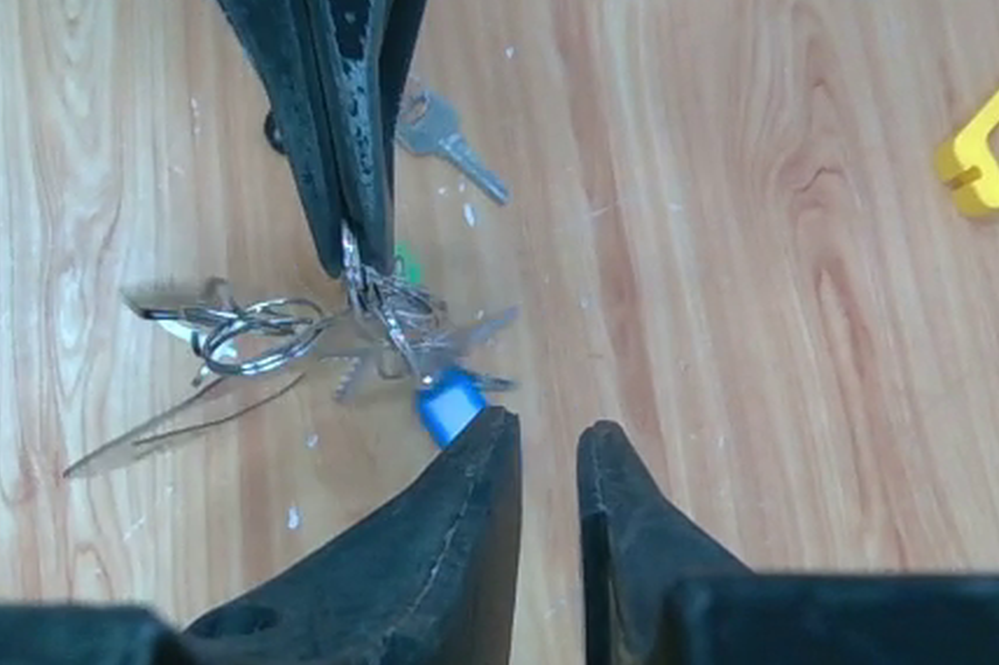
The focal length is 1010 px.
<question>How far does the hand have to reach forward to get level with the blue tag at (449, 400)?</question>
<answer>11.9 cm</answer>
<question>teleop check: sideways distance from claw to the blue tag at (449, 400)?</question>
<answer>4.3 cm to the left</answer>
